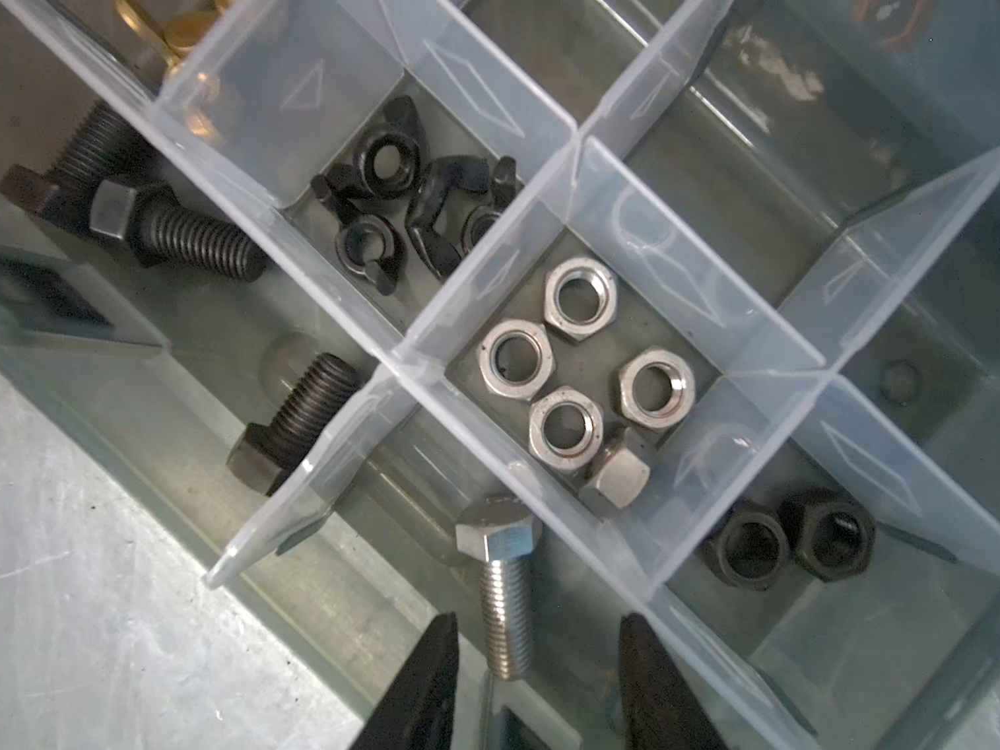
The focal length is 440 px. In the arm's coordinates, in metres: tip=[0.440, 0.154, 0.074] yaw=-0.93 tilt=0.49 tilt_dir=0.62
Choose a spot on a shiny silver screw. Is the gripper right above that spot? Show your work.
Shiny silver screw: pixel (503, 589)
Spot straight below the gripper: (532, 565)
Offset right in the picture ≈ -0.008 m
Offset up in the picture ≈ -0.006 m
Picture right, in the arm's axes = (cos(yaw), sin(yaw)) = (cos(-0.93), sin(-0.93)) = (0.598, -0.802)
Picture up, in the arm's axes = (-sin(yaw), cos(yaw)) = (0.802, 0.598)
Move = offset right × picture right + offset up × picture up = -0.008 × (0.598, -0.802) + (-0.006) × (0.802, 0.598) = (-0.010, 0.003) m
Goal = tip + move = (0.440, 0.154) + (-0.010, 0.003) = (0.430, 0.157) m
Distance to move = √((-0.010)² + 0.003²) = 0.010 m
Lined up (within 0.02 m)? 0.010 < 0.02, so yes
